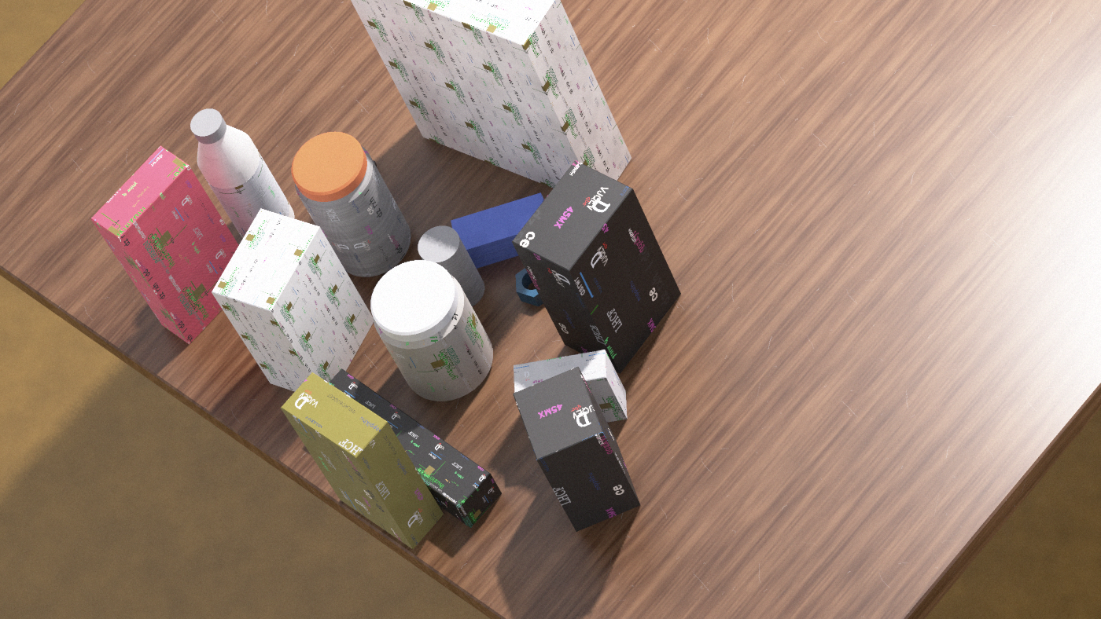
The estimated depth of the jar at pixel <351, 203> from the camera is 3.55 metres.
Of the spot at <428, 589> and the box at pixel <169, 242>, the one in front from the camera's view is the box at pixel <169, 242>.
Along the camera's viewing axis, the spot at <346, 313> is 3.57 metres out.
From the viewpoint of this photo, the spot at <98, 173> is 3.80 metres away.
